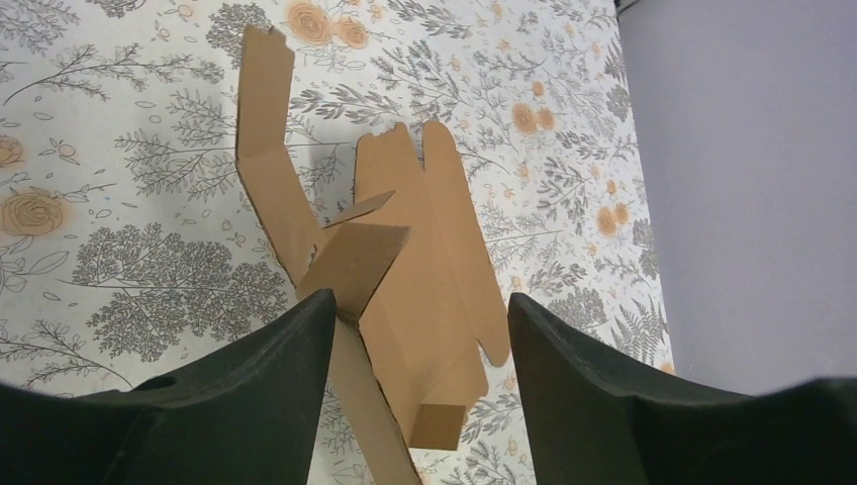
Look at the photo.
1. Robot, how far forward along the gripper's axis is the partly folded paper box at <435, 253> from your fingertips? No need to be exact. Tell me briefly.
18 centimeters from the fingertips.
